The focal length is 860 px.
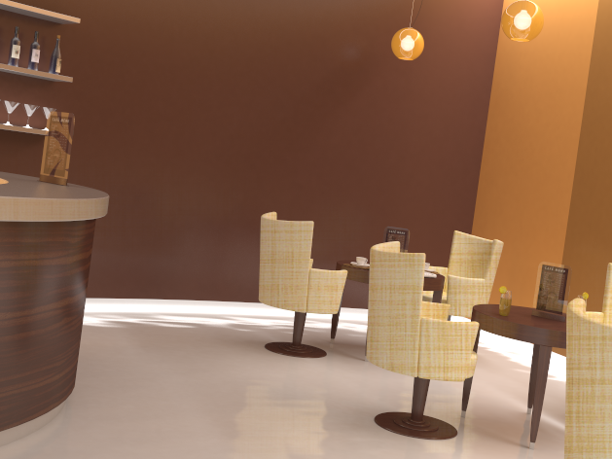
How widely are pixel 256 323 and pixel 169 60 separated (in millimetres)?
2372

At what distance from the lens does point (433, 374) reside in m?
4.62

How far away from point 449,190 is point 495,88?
115 cm

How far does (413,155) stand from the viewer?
28.0ft

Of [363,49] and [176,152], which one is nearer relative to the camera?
[176,152]

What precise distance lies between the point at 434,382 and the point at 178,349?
1.82m

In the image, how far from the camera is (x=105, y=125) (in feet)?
23.0

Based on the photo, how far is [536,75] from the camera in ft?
26.5

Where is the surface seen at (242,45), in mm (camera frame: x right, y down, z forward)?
(-563, -1641, 7633)

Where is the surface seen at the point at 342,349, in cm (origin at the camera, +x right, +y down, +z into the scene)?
(29, 95, 689)

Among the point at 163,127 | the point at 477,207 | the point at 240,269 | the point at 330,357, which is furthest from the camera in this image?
the point at 477,207

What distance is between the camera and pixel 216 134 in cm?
761

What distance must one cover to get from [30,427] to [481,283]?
13.6 feet

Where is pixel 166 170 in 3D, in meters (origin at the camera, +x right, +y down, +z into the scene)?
(-1.19, -0.51, 7.40)

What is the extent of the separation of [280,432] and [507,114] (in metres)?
4.98

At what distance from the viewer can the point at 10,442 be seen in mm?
3871

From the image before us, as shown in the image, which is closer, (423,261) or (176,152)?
(423,261)

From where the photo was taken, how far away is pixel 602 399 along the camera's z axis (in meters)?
2.91

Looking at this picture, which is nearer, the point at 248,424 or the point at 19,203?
the point at 19,203

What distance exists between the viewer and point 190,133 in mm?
7473

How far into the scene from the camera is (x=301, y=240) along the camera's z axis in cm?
619

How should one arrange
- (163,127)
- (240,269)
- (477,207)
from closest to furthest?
1. (163,127)
2. (240,269)
3. (477,207)

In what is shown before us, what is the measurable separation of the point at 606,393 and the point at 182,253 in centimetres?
514
